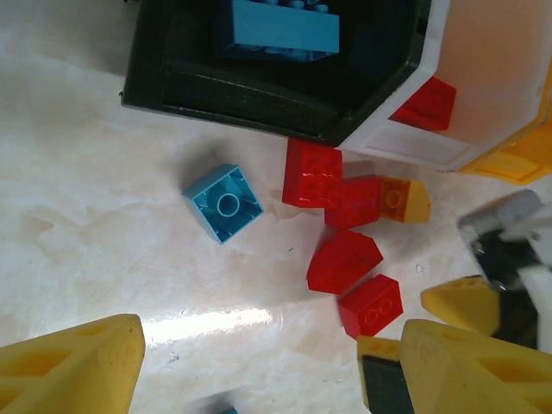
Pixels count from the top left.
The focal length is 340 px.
Taking the black container near (x=259, y=99) as the reference, the blue lego near (x=222, y=203) is farther away by three centimetres.
From the viewpoint of this photo, point (x=517, y=342) is sixteen centimetres away.
Seen from the camera, point (x=159, y=333) lies further off than point (x=473, y=390) by about fourteen centimetres.
Measured from the camera, point (x=394, y=169) is twenty-eight centimetres away.
The distance from the camera to point (x=43, y=22) comes out to fifteen centimetres.
Of point (x=517, y=19) and point (x=47, y=218), the more distant from the viewpoint is point (x=517, y=19).
